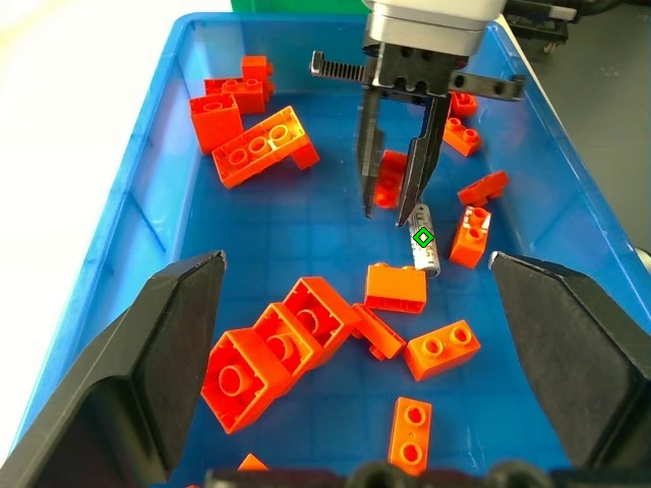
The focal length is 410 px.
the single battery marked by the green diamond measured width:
14 millimetres
